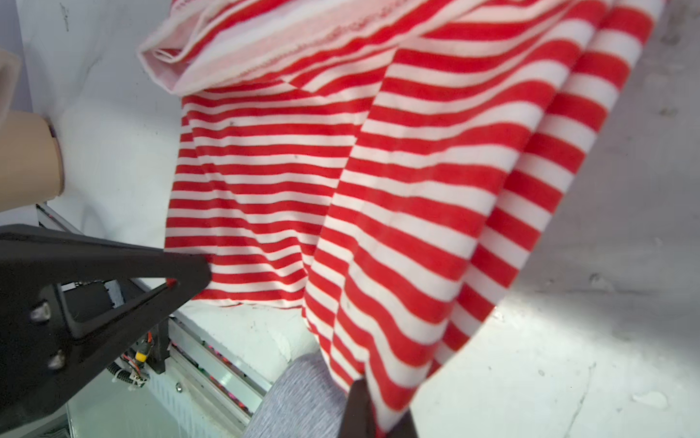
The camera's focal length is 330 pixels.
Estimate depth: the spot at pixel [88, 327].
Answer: about 15.2 cm
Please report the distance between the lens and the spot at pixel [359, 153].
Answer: about 12.6 cm
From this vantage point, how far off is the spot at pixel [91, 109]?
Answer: about 36.4 cm
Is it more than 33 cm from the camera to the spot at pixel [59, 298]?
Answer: no
